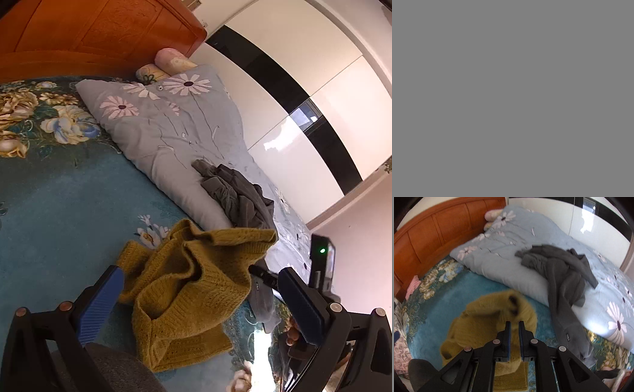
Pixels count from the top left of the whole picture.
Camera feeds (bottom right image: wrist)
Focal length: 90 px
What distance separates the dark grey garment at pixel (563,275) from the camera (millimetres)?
306 millimetres
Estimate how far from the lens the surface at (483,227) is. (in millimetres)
815 millimetres
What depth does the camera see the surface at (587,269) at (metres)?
0.327 metres
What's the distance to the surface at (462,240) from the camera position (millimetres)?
707 millimetres
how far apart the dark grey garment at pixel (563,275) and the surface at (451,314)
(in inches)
19.6 inches
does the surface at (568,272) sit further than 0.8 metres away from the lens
no
